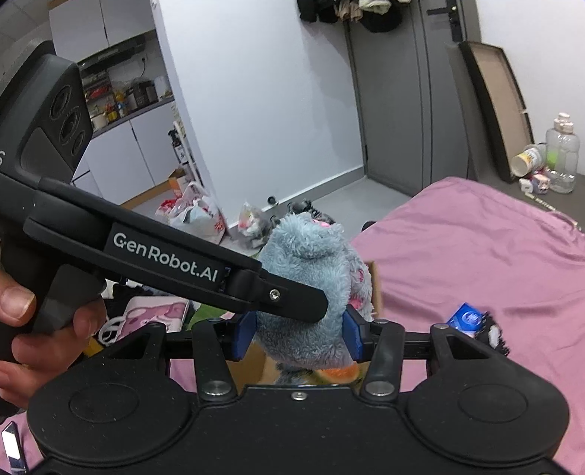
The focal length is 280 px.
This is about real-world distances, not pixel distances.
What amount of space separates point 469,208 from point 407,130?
0.96 metres

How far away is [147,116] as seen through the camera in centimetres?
196.9

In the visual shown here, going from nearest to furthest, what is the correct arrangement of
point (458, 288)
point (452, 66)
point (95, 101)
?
point (458, 288) < point (452, 66) < point (95, 101)

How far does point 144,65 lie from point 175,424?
304.0 cm

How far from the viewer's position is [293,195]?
1.55m

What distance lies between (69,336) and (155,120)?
2438 millimetres

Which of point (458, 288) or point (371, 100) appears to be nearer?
point (458, 288)

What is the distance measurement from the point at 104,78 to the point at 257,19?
6.345 ft

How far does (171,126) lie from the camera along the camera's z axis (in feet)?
6.91

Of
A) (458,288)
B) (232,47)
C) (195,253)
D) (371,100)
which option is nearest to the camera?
(195,253)

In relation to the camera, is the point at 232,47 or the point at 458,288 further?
the point at 232,47

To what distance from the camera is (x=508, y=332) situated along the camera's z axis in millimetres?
273

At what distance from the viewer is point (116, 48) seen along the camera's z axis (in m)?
1.63

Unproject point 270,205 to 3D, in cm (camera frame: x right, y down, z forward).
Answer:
(-12.0, -17.3, 149.5)

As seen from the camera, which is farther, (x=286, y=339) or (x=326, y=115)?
(x=326, y=115)

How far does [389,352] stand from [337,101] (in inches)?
62.40

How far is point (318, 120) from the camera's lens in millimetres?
1424

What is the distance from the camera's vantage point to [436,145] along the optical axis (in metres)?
1.16

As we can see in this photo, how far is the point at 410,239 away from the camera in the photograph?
46.9 centimetres

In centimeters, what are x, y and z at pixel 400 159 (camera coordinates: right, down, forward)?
(60.0, -43.6, 142.6)

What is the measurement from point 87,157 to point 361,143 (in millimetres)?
2185

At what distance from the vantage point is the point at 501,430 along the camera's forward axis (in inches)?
1.24

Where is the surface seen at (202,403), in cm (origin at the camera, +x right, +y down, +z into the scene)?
(-2.0, 3.6, 5.1)
